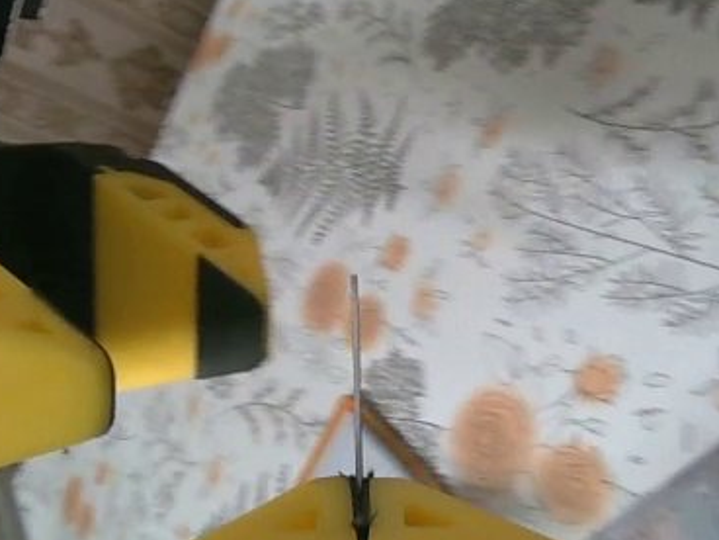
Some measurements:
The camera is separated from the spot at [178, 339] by 17 centimeters.
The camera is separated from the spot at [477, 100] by 38 centimeters.
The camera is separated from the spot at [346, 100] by 47 centimeters.
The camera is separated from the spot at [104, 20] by 72 centimeters.
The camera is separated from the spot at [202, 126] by 64 centimeters.
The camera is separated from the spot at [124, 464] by 56 centimeters.
